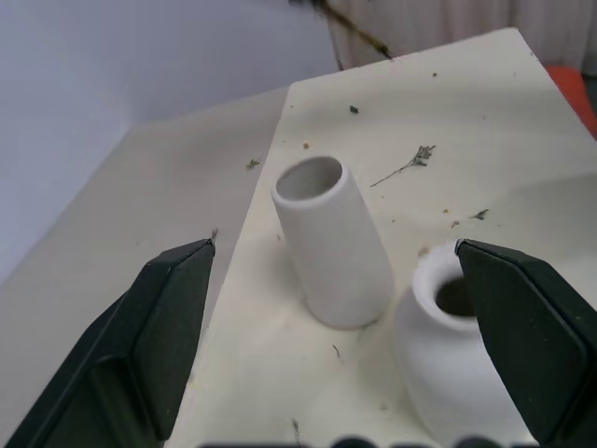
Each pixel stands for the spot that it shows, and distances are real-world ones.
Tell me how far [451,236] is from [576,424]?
299mm

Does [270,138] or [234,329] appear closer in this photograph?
[234,329]

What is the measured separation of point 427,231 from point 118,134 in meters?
0.688

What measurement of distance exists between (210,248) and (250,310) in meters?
0.277

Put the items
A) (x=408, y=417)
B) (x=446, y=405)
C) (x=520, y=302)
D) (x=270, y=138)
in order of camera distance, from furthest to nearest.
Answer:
(x=270, y=138)
(x=408, y=417)
(x=446, y=405)
(x=520, y=302)

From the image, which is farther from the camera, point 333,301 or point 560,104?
point 560,104

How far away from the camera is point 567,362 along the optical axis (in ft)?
0.203

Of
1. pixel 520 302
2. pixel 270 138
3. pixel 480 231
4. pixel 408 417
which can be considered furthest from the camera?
pixel 270 138

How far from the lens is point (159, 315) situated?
6.7 centimetres

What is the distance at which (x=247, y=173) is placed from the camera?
542mm

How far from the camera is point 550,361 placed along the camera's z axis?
0.066 metres

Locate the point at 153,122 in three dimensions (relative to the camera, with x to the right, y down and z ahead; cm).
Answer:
(-32.7, -23.6, 82.8)

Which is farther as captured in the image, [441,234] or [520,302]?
[441,234]

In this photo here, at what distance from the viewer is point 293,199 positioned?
25.9 centimetres

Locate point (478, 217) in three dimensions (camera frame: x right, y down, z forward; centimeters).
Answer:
(17.3, -0.9, 34.9)

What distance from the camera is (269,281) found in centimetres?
37.9

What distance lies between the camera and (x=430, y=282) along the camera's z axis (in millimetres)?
171

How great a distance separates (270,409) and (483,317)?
241 mm

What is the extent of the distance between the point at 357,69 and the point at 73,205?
57.9cm

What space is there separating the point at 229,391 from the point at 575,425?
0.287m

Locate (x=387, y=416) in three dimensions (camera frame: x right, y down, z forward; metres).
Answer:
(0.063, 0.133, 0.255)

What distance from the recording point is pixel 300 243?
0.253 m

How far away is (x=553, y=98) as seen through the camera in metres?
0.439
